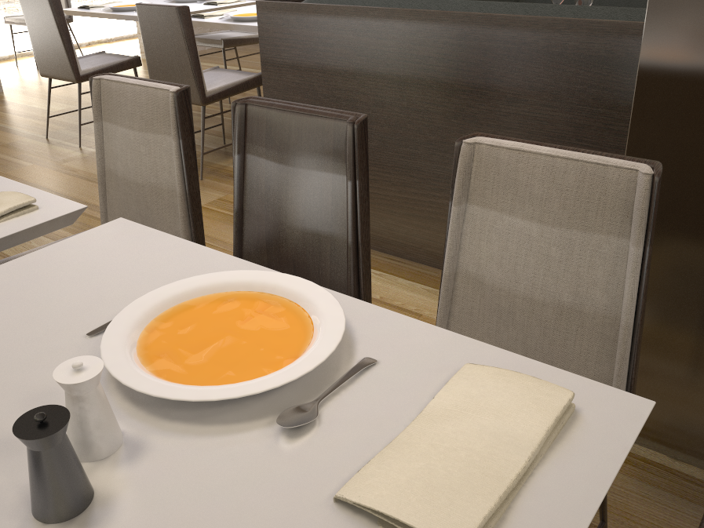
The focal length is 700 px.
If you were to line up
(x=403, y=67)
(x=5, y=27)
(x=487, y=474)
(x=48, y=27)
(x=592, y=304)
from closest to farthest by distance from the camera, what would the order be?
(x=487, y=474), (x=592, y=304), (x=403, y=67), (x=48, y=27), (x=5, y=27)

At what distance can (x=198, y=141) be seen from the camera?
4454 millimetres

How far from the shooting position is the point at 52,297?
1081mm

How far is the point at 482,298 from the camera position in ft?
4.46

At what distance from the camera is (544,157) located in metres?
1.21

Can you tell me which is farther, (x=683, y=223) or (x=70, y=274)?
(x=683, y=223)

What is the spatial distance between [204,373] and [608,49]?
1725 millimetres

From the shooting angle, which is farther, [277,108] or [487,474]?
[277,108]

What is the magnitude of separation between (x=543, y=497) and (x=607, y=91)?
1.72 metres

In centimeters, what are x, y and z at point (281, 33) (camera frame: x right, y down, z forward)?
(-29, -94, 280)

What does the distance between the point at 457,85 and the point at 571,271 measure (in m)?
1.35

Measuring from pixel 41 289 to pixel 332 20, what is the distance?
1.85 metres

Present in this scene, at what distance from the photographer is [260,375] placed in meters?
0.85

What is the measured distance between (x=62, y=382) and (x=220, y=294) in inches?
13.6

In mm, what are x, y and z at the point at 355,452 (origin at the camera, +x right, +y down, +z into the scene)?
(3, 203, 755)

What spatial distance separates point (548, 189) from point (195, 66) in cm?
276

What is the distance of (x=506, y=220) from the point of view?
128 cm

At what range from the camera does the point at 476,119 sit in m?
2.42

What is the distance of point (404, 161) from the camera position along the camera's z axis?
2.68 m

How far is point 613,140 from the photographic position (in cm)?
217

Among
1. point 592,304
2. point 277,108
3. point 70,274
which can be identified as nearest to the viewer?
point 70,274

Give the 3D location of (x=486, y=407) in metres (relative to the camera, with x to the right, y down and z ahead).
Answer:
(0.15, 0.16, 0.79)

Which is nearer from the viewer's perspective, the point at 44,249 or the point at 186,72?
the point at 44,249
